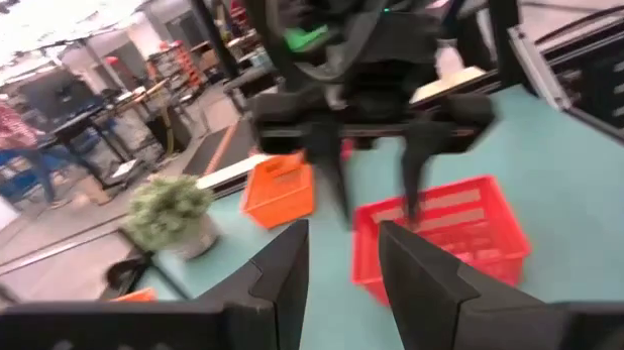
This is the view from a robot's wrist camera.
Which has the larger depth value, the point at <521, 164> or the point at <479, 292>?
the point at <521, 164>
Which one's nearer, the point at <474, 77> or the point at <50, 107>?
the point at <474, 77>
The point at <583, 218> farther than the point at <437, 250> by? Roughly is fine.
0.24 m
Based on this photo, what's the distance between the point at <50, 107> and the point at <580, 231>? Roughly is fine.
4.18 m
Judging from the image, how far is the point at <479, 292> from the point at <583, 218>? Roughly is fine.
0.35 m
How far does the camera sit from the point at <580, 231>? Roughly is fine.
0.31 m
